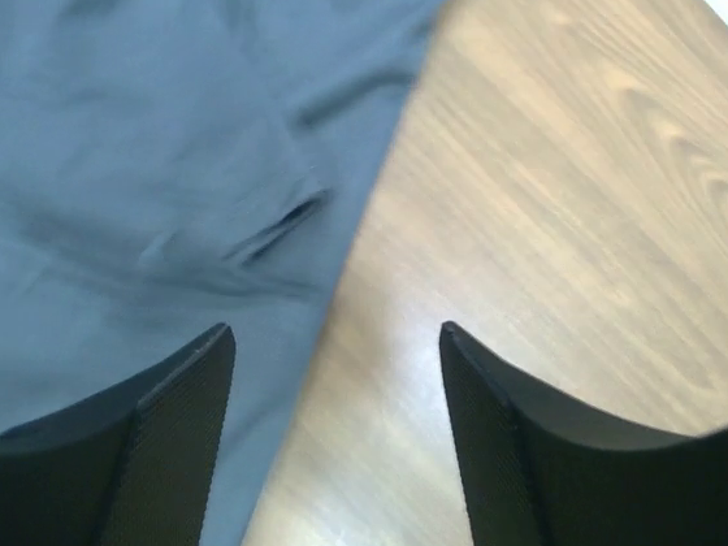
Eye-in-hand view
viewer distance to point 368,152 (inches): 10
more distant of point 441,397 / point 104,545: point 441,397
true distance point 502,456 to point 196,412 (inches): 3
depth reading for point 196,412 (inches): 4
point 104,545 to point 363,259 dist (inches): 7
